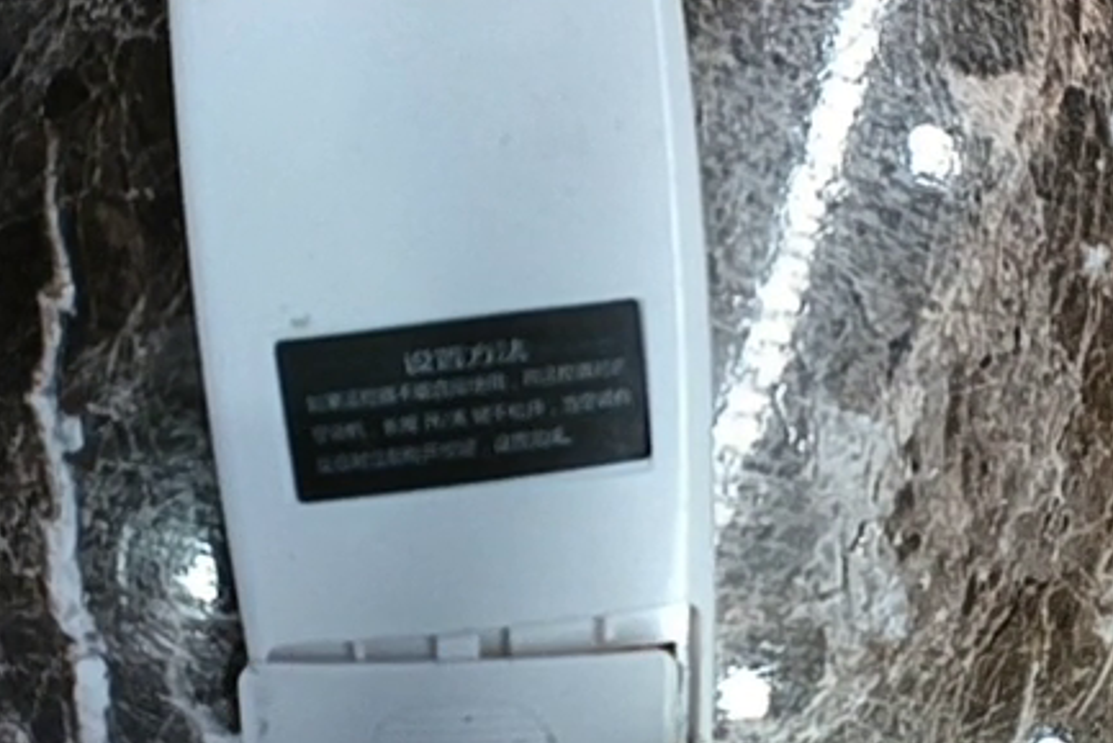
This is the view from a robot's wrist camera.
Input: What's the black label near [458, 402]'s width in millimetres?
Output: 16
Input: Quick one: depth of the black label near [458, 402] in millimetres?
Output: 88
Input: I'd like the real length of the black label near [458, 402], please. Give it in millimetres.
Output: 36
